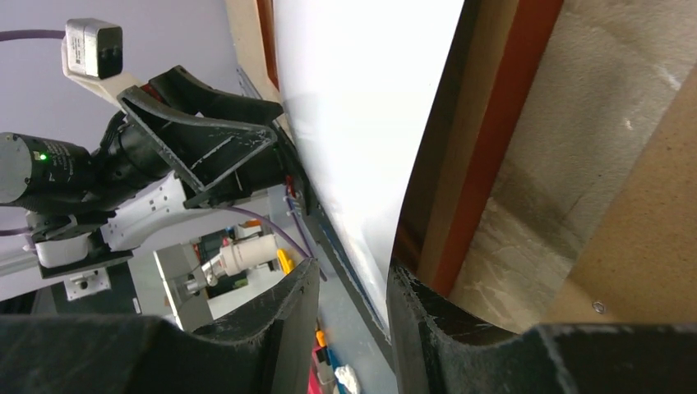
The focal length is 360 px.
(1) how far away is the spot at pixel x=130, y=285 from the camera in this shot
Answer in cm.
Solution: Approximately 118.4 centimetres.
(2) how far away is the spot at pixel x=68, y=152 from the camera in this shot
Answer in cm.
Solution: Approximately 30.8 centimetres.
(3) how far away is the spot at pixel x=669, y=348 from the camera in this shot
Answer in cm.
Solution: Approximately 3.2 centimetres.
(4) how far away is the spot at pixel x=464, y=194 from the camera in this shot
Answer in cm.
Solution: Approximately 14.9 centimetres.
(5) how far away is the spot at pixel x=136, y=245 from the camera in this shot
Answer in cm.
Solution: Approximately 57.5 centimetres.
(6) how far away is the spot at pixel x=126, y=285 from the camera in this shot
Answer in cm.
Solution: Approximately 118.0 centimetres.
